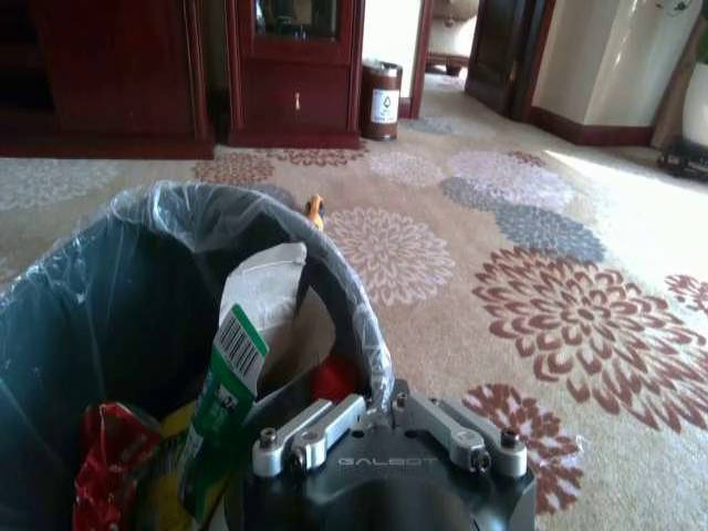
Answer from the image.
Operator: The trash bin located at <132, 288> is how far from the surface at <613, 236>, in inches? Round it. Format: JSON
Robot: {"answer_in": 60}
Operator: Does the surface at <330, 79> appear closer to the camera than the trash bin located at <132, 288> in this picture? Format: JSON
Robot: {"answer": false}
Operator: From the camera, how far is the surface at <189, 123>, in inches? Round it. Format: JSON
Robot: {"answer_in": 55}
